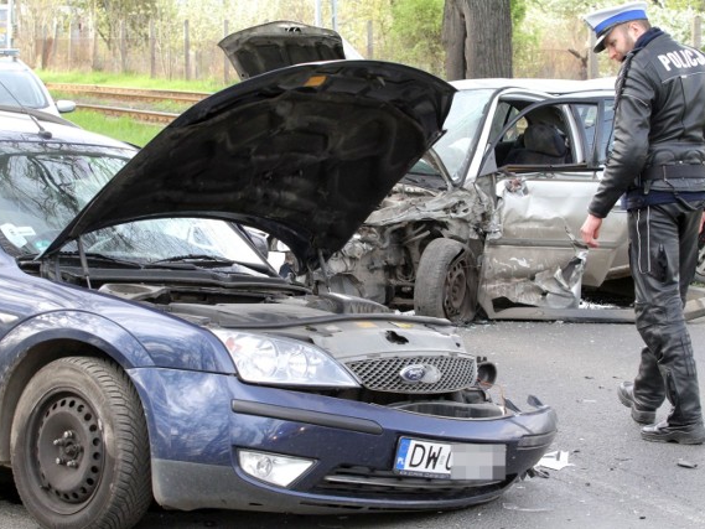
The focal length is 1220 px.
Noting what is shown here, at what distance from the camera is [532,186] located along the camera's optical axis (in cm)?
908

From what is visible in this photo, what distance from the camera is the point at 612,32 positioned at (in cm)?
598

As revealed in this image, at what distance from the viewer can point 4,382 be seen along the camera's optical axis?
4.57m

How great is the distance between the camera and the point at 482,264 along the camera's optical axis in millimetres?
9106

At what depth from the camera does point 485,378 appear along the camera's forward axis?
516 cm

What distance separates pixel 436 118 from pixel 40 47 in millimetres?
44586

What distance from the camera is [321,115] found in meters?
5.11

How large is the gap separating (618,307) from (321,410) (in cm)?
617

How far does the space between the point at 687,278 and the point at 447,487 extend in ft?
7.47

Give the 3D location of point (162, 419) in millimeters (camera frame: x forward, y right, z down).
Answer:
(4123, -640, 523)

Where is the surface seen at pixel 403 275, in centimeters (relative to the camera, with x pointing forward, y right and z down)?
(929, 39, 8)

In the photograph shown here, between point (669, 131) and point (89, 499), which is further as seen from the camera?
point (669, 131)

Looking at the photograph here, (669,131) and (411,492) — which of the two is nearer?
(411,492)

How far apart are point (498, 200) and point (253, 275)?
391 centimetres

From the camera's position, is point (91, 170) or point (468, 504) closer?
point (468, 504)

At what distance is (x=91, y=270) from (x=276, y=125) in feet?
3.15

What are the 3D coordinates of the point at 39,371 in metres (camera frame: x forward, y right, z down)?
(4.54, -1.17, 0.40)

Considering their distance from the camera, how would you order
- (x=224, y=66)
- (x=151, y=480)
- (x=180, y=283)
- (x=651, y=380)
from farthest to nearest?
(x=224, y=66) → (x=651, y=380) → (x=180, y=283) → (x=151, y=480)

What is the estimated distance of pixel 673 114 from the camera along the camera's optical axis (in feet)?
19.3

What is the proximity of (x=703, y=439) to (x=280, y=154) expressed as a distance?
251cm

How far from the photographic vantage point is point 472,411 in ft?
15.2

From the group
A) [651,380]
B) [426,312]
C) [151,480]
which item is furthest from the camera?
[426,312]

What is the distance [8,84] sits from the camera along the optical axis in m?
14.2
